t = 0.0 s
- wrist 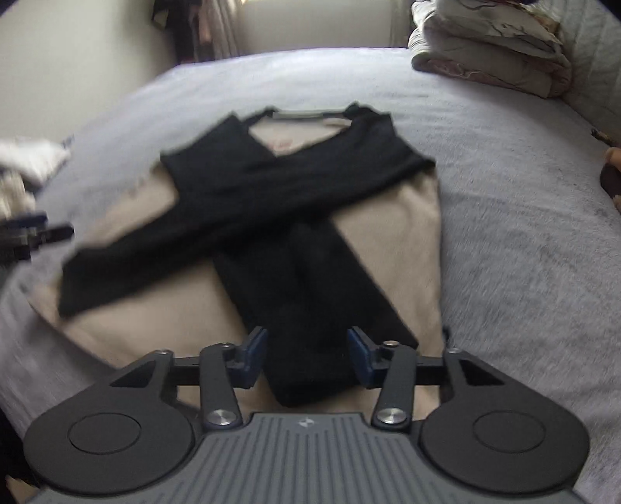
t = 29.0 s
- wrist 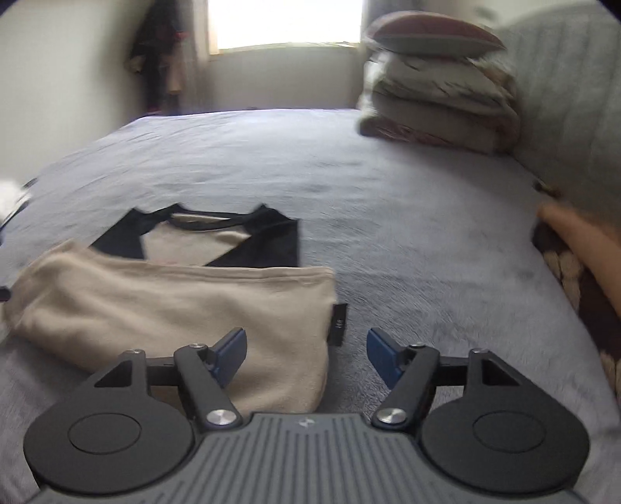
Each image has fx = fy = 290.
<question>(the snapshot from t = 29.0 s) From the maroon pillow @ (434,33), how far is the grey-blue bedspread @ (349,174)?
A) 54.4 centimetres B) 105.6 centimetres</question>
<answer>A)</answer>
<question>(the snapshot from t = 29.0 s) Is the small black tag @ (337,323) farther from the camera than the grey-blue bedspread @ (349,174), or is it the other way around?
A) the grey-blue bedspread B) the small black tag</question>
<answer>A)</answer>
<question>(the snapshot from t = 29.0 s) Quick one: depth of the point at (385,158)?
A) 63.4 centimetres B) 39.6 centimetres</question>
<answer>A)</answer>
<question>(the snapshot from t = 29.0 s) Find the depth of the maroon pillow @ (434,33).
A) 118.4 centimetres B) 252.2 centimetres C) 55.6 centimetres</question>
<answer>C)</answer>
